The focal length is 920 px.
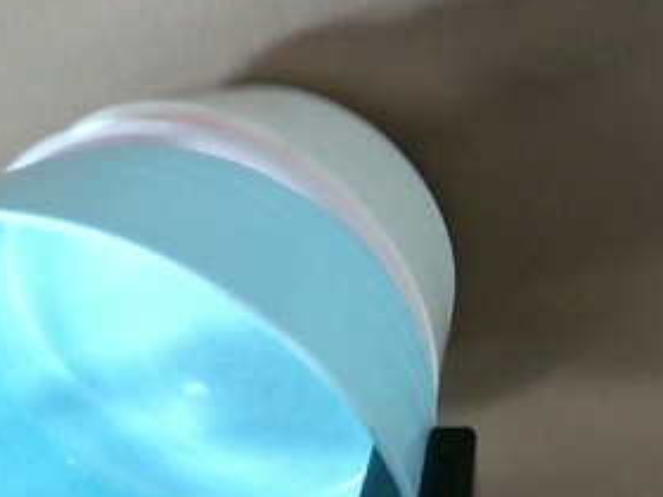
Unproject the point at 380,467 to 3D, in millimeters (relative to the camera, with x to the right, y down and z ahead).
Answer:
(8, 34, 149)

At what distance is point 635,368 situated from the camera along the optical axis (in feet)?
0.785

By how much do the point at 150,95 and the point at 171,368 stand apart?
8.0cm

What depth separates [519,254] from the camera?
0.235 meters

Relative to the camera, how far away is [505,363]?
0.837 feet

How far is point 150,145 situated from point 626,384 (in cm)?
14.5

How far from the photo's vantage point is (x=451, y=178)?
232 mm

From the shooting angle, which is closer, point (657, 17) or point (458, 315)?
point (657, 17)

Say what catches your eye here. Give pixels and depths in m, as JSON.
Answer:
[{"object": "pink bowl", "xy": [256, 143], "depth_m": 0.174}, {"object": "white bowl", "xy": [361, 181], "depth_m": 0.183}]

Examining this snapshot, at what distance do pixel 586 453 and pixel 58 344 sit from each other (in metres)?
0.143

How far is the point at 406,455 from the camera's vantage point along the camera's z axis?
0.484ft

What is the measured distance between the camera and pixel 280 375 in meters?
0.208

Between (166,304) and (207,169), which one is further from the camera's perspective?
(166,304)

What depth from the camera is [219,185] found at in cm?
15.5

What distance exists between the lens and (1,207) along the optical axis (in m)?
0.137

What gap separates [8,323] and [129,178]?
0.074 m

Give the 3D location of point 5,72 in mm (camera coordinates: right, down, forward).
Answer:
(-91, -51, 274)

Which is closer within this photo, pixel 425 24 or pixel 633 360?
pixel 425 24
